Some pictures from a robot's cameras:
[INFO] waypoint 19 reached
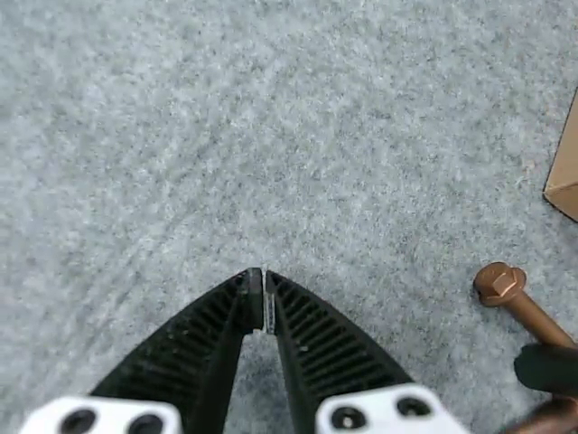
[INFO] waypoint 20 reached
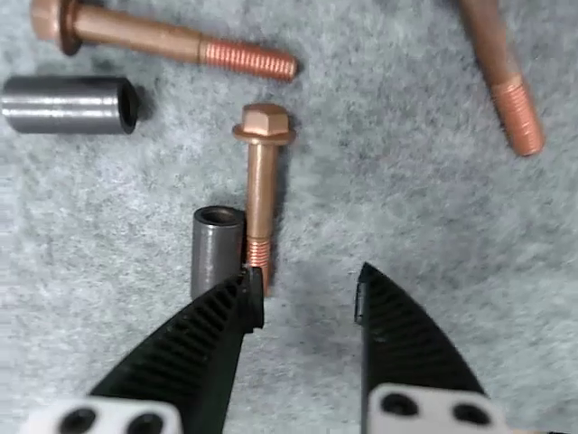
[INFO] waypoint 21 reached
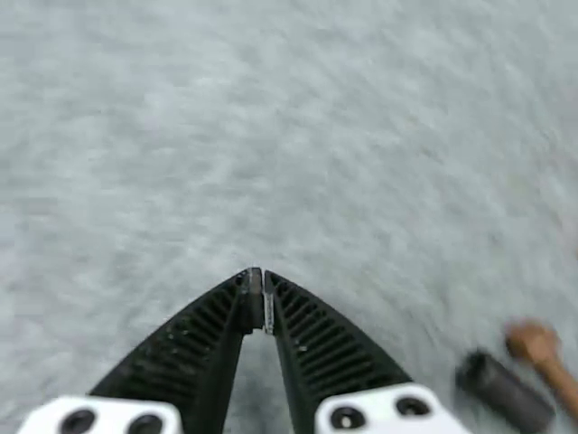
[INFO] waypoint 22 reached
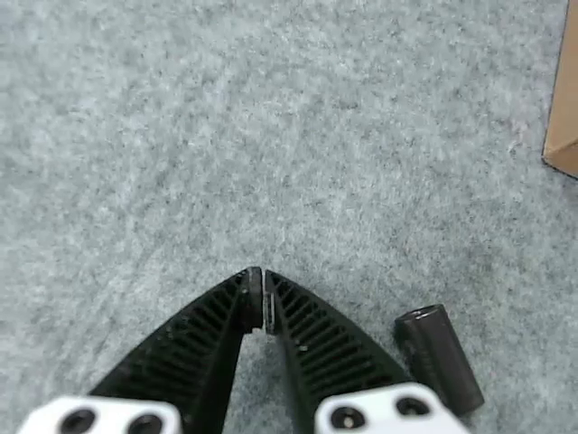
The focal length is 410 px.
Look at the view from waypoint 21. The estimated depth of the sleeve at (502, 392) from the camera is 151 mm.
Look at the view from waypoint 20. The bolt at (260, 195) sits 150 mm from the camera.
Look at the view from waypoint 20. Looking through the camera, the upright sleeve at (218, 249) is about 150 mm away.
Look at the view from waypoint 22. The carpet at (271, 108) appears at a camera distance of 167 mm.
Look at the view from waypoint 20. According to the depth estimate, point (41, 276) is 171 mm from the camera.
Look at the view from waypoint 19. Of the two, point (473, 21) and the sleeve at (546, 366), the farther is point (473, 21).
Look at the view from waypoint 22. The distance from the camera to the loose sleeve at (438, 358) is 134 mm.
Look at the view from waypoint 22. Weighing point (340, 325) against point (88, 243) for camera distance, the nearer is point (340, 325).
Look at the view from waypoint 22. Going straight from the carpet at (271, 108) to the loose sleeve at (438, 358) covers 110 mm.
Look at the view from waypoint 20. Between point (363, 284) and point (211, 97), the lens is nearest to point (363, 284).
